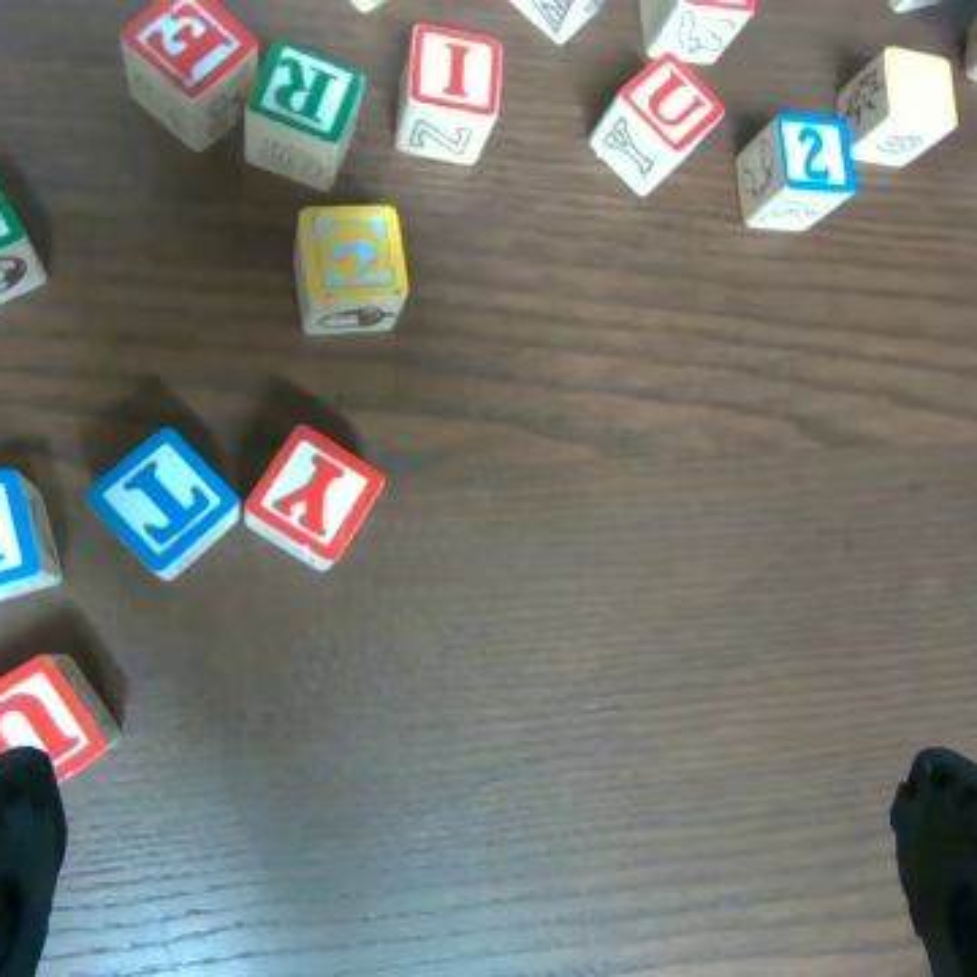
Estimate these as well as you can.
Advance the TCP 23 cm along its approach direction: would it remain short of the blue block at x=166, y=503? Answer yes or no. No
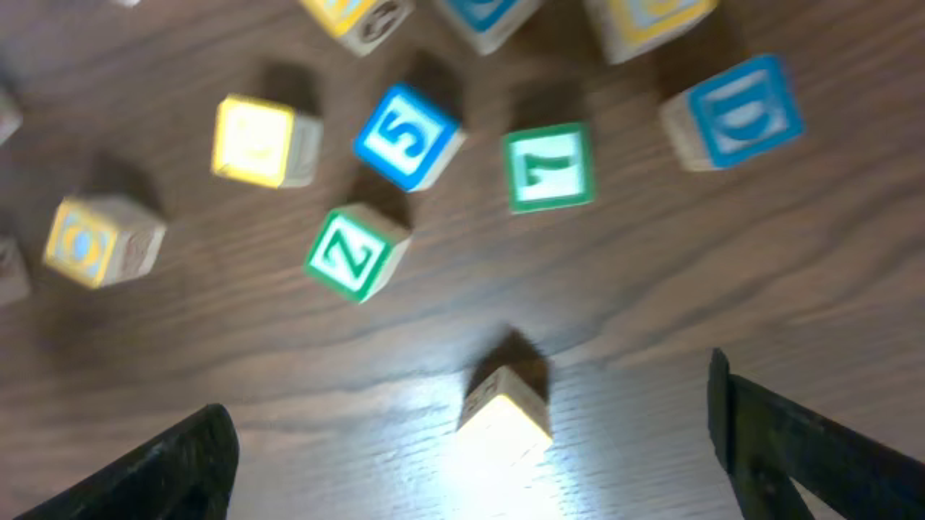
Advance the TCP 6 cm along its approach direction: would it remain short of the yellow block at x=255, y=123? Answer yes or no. Yes
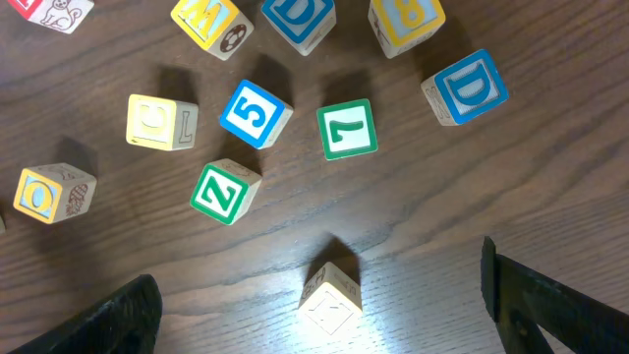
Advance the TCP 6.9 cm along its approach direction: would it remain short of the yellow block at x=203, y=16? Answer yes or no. Yes
